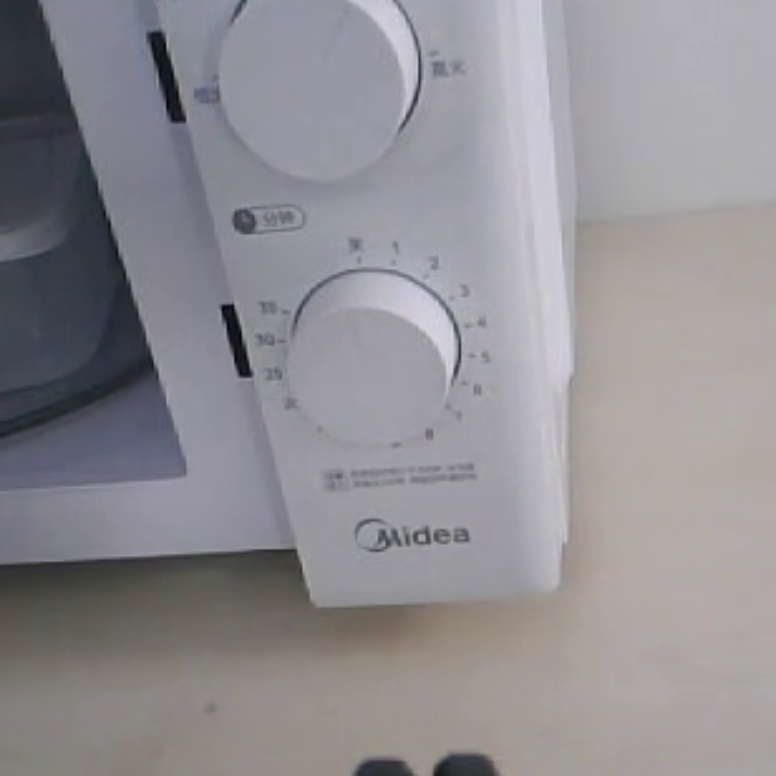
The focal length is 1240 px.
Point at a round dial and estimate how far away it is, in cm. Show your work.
Location: (318, 51)
Edges: (235, 23), (403, 119)
Apparent size = √((403 − 235)² + (119 − 23)²) = 193 px
Physical size ≈ 4.2 cm
Depth = focal length × physical size / apparent size = 1240 × 4.2 / 193 = 27.0 cm
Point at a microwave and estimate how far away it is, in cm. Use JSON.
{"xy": [34, 263], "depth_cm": 43.0}
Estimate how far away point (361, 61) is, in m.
0.275
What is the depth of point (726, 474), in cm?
45.9
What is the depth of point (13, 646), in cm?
45.0
